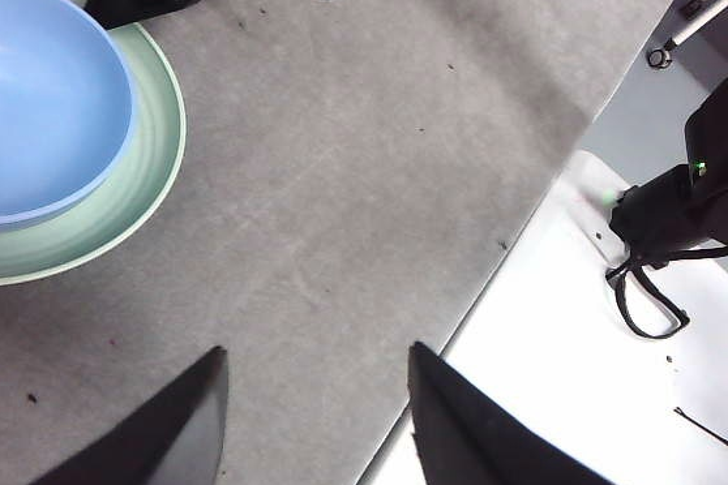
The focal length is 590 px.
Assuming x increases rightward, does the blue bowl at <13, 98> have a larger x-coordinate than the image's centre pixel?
no
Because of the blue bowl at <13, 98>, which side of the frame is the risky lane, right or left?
left
